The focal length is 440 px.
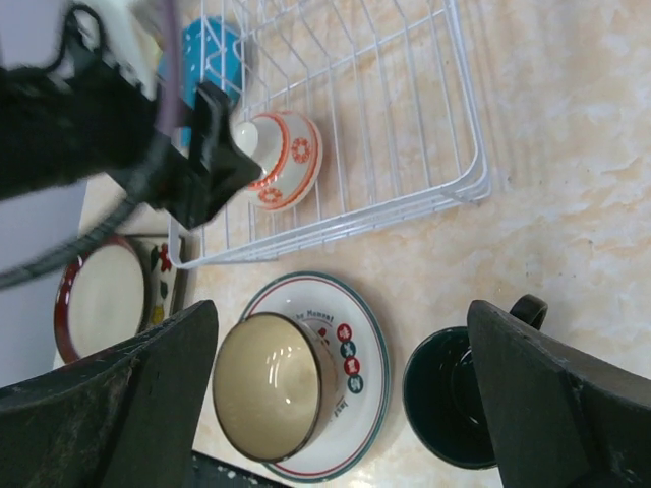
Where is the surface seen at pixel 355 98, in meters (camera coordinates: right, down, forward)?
(0.034, -0.161, 0.485)

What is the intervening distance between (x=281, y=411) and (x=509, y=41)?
1.358 feet

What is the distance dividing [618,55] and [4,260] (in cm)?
89.4

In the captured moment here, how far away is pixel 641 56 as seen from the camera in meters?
0.33

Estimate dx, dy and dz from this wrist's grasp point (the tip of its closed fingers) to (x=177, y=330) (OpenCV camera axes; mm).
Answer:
(-44, 1, -34)

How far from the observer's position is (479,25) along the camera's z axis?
41.3 centimetres

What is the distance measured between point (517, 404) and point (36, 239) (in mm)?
885

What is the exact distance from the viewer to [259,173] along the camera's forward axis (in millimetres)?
352

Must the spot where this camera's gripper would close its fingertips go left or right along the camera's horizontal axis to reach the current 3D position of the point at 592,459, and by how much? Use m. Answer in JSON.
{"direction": "right", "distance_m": 0.039}

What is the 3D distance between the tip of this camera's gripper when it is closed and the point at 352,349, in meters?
0.29

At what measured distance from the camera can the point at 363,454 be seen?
0.38 meters

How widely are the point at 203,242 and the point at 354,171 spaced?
205 mm

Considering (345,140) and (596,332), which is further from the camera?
(345,140)

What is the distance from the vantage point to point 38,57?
2.641 feet

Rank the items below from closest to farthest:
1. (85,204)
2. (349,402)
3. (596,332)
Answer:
(596,332) < (349,402) < (85,204)

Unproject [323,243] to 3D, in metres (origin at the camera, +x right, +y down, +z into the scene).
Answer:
(-0.001, 0.000, 0.474)

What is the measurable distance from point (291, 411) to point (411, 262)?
189 mm

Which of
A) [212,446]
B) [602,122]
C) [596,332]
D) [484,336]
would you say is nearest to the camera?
[484,336]

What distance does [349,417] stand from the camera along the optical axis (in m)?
0.41

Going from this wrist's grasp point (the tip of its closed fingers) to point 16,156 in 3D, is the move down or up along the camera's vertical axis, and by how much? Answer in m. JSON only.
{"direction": "up", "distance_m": 0.064}

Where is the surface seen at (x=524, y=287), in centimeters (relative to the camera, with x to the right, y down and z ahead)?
(16.2, 3.5, 34.7)

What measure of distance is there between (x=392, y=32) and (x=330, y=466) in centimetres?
44.5

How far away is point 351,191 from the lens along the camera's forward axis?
46.5 centimetres

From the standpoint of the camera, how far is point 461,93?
412 mm

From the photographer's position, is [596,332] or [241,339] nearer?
[596,332]

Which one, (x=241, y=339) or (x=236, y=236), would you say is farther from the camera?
(x=236, y=236)

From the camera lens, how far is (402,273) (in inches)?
16.27
